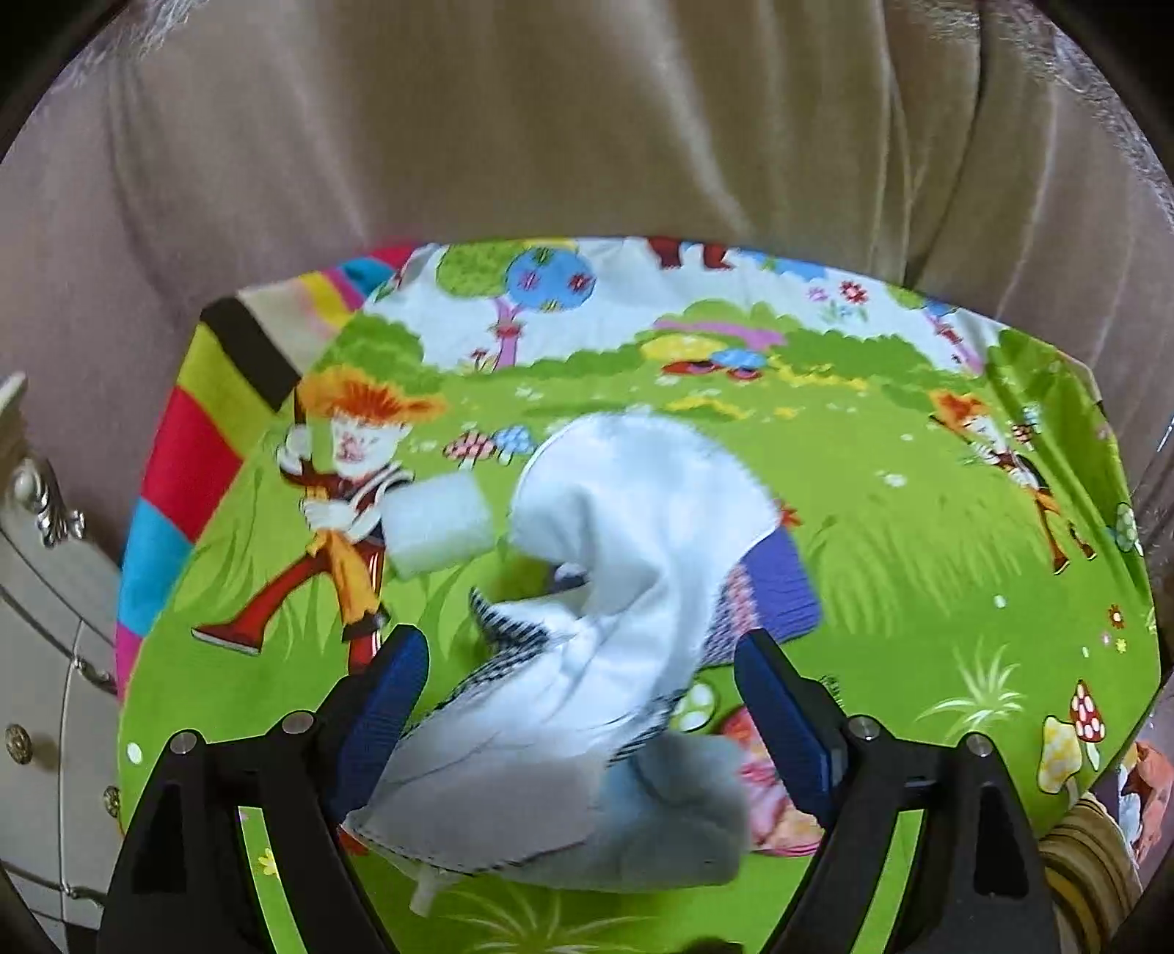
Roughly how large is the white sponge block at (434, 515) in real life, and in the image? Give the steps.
True span ≈ 4.9 cm
Edge pixels: (425, 479), (447, 567)
Apparent span = √((447 − 425)² + (567 − 479)²) = 91 px
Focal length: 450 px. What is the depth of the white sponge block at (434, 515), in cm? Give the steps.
Distance from the camera = focal length × true span / apparent span = 450 × 4.9 / 91 = 24.2 cm
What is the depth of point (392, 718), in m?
0.085
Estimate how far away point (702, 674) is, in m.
0.192
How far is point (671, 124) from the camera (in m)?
0.319
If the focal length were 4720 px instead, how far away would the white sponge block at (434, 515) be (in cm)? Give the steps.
Distance from the camera = focal length × true span / apparent span = 4720 × 4.9 / 91 = 254.2 cm
